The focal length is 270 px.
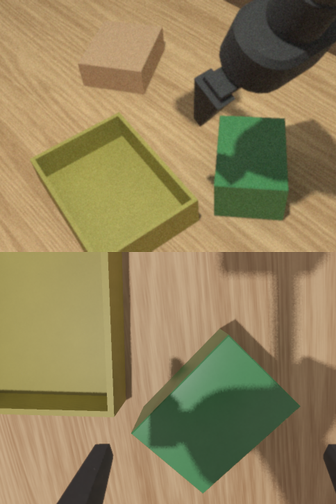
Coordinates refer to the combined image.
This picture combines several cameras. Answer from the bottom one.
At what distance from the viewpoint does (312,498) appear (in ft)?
0.83

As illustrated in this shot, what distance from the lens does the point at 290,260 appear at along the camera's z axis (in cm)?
20.1

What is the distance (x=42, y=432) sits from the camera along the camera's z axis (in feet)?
0.84

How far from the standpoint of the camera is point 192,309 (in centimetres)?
21.7

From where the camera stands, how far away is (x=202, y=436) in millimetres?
185

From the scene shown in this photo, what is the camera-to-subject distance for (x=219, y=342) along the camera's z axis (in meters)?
0.17

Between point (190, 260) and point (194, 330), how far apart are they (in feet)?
0.18

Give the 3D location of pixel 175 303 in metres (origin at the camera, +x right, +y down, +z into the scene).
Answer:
(0.007, -0.060, 0.217)

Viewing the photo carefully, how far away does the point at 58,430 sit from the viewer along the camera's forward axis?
253mm

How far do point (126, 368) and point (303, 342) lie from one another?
152mm

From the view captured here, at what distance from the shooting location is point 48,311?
0.22m

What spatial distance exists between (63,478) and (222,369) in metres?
0.19

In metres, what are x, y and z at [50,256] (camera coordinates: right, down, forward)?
(-0.089, -0.093, 0.213)
